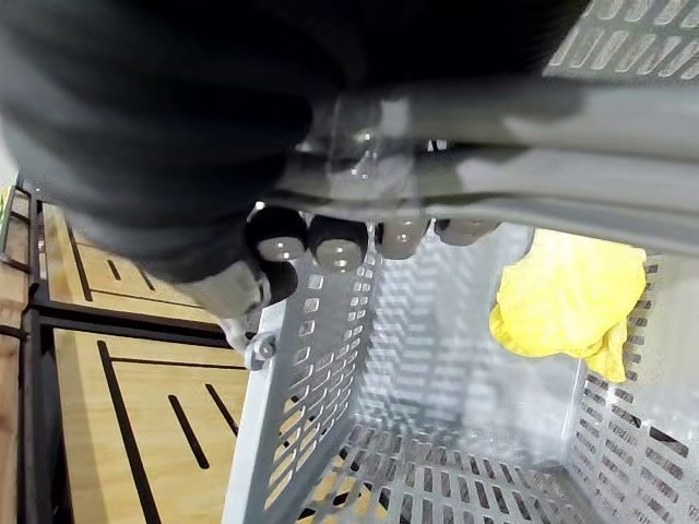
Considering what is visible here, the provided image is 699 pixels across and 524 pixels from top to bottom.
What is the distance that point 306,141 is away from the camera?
69 millimetres

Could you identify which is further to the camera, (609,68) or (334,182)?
(609,68)

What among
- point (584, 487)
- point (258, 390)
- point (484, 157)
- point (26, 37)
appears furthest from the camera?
point (584, 487)

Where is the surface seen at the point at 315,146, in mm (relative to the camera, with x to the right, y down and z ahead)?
(-6, -27, 69)

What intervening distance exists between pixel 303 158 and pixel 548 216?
50mm

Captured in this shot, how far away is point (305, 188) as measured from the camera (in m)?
0.073

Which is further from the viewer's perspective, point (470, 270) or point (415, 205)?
point (470, 270)

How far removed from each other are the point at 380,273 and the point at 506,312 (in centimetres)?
11.8

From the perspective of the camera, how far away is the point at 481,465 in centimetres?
28.7

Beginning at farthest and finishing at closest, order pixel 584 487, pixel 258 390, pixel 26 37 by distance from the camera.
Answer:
pixel 584 487
pixel 258 390
pixel 26 37

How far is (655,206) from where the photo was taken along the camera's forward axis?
5.2 cm

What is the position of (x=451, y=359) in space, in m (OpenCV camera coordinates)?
(0.106, 0.082, 0.320)

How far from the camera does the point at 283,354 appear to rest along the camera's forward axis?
17.3 cm

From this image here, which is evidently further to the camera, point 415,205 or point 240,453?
point 240,453

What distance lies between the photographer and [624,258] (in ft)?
0.769

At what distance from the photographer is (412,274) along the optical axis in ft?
1.063

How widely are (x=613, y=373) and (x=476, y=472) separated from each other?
0.132 meters

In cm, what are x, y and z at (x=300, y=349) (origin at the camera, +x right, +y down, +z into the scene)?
(-2.4, 4.4, 19.5)

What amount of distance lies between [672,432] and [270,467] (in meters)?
0.235

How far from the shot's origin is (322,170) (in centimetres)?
7.1

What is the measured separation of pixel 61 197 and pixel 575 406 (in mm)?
361

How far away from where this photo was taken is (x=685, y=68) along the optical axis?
0.163 metres
